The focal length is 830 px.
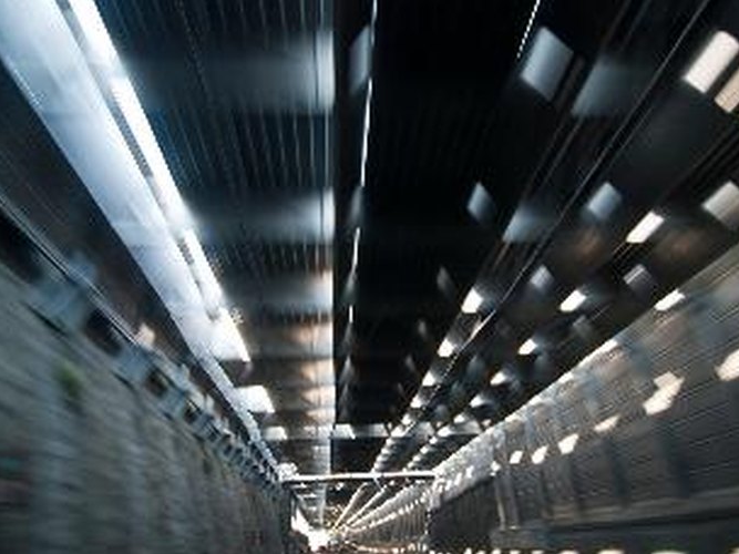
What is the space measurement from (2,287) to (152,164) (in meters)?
4.02

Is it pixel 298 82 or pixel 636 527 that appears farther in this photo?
pixel 636 527

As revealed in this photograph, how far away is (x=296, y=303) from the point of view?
47.1ft

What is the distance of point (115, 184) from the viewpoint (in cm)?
894

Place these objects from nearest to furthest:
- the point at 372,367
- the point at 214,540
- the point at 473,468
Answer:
the point at 214,540 → the point at 372,367 → the point at 473,468

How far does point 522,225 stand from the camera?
11628 mm

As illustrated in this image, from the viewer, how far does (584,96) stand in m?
8.10

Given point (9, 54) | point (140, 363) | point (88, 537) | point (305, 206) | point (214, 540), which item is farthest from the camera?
point (214, 540)

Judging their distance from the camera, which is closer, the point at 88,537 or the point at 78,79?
the point at 88,537

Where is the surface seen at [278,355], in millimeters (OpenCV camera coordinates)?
(-1979, 1701, 18087)

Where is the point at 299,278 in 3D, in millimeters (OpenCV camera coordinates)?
(-1108, 26, 13175)

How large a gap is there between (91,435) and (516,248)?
786 cm

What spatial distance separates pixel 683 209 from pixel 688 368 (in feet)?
6.78

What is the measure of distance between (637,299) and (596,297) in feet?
2.55

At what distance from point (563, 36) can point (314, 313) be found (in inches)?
343

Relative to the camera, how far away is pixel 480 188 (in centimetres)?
1019

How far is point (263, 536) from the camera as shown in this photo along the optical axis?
20860mm

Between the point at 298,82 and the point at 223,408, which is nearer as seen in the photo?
the point at 298,82

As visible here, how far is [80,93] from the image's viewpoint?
283 inches

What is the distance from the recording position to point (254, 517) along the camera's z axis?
1909cm

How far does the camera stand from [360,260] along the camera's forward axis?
12554 mm

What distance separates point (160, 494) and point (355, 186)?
4.02 meters

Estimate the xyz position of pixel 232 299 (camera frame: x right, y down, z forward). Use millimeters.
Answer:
(-2290, 378, 13833)
